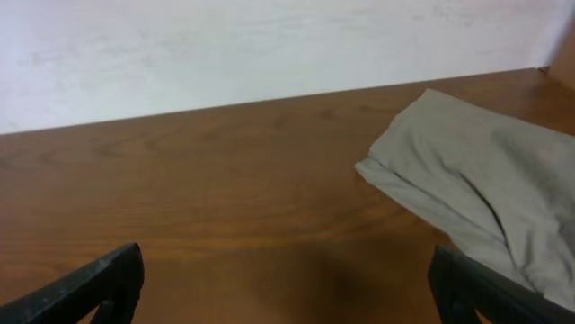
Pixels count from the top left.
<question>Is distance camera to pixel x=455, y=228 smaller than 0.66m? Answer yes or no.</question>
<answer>Yes.</answer>
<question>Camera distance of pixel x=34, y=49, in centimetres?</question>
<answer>50.8cm.</answer>
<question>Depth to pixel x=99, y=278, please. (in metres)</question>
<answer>0.074m.</answer>
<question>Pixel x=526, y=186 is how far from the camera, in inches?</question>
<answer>14.1in.</answer>
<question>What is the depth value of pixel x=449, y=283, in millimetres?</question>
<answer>85mm.</answer>
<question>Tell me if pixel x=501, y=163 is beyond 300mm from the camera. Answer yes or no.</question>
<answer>Yes.</answer>
